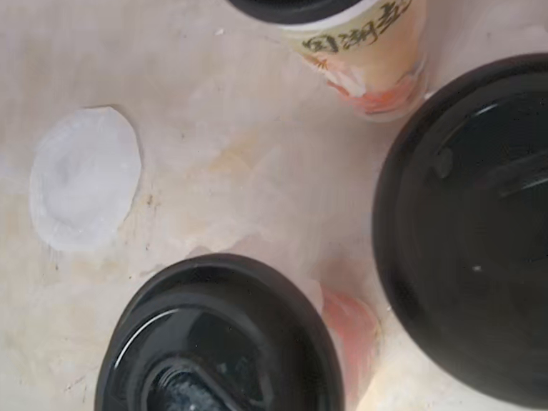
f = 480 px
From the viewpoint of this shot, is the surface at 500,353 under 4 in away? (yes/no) No
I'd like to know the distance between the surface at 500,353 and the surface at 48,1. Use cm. I get 48.6 cm.
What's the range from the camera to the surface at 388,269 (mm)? Roughly 142 mm.
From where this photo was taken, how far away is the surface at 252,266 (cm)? Approximately 15.9 cm.
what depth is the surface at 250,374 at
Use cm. 14.3 cm or so.
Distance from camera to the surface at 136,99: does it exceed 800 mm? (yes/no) No
